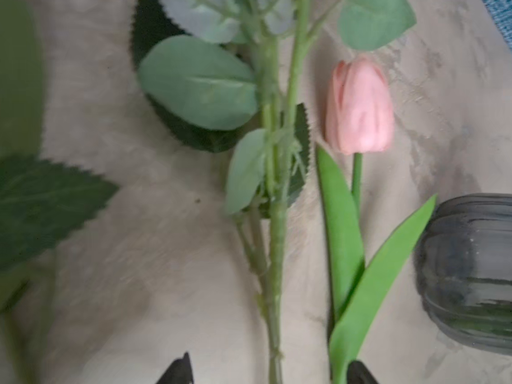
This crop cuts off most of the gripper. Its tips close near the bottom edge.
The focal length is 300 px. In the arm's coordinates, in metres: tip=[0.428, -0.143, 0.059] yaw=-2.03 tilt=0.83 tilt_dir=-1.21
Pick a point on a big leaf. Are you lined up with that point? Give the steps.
Big leaf: pixel (194, 76)
Spot straight below the gripper: (217, 346)
Offset right in the image ≈ -0.026 m
Offset up in the image ≈ 0.088 m
Image right, in the arm's axes = (cos(yaw), sin(yaw)) = (cos(-2.03), sin(-2.03)) = (-0.443, -0.896)
Image up, in the arm's axes = (-sin(yaw), cos(yaw)) = (0.896, -0.443)
Move = offset right × image right + offset up × image up = -0.026 × (-0.443, -0.896) + 0.088 × (0.896, -0.443) = (0.090, -0.016) m
New position = tip + move = (0.428, -0.143) + (0.090, -0.016) = (0.518, -0.159) m
Distance to move = √(0.090² + (-0.016)²) = 0.091 m
Lined up (within 0.02 m)? 0.091 ≥ 0.02, so no
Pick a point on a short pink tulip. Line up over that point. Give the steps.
Short pink tulip: pixel (360, 114)
Spot straight below the gripper: (217, 346)
Offset right in the image ≈ 0.055 m
Offset up in the image ≈ 0.096 m
Image right, in the arm's axes = (cos(yaw), sin(yaw)) = (cos(-2.03), sin(-2.03)) = (-0.443, -0.896)
Image up, in the arm's axes = (-sin(yaw), cos(yaw)) = (0.896, -0.443)
Move = offset right × image right + offset up × image up = 0.055 × (-0.443, -0.896) + 0.096 × (0.896, -0.443) = (0.062, -0.092) m
New position = tip + move = (0.428, -0.143) + (0.062, -0.092) = (0.490, -0.235) m
Distance to move = √(0.062² + (-0.092)²) = 0.111 m
Already lined up (within 0.02 m)? 0.111 ≥ 0.02, so no
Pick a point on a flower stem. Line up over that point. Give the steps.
Flower stem: pixel (11, 332)
Spot straight below the gripper: (217, 346)
Offset right in the image ≈ -0.066 m
Offset up in the image ≈ 0.016 m
Image right, in the arm's axes = (cos(yaw), sin(yaw)) = (cos(-2.03), sin(-2.03)) = (-0.443, -0.896)
Image up, in the arm's axes = (-sin(yaw), cos(yaw)) = (0.896, -0.443)
Move = offset right × image right + offset up × image up = -0.066 × (-0.443, -0.896) + 0.016 × (0.896, -0.443) = (0.044, 0.052) m
New position = tip + move = (0.428, -0.143) + (0.044, 0.052) = (0.472, -0.091) m
Distance to move = √(0.044² + 0.052²) = 0.068 m
Already lined up (within 0.02 m)? 0.068 ≥ 0.02, so no
